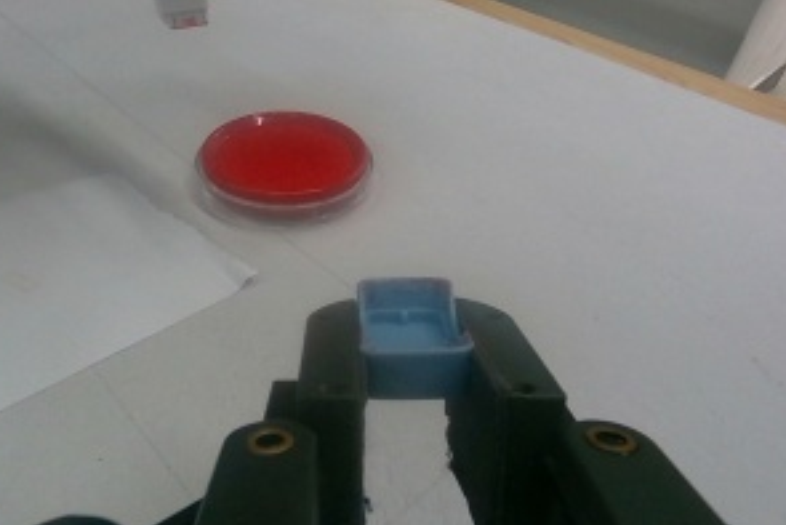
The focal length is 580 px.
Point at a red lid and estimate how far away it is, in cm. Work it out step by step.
Position in the image: (281, 161)
Edges: (198, 165), (369, 165)
Size in the image = 369 - 198 = 171 px
True size ≈ 7.5 cm
Distance from the camera = focal length * true size / size in the image = 580 * 7.5 / 171 = 25.4 cm
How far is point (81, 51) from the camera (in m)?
0.363
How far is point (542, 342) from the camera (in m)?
0.208
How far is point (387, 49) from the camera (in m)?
0.394
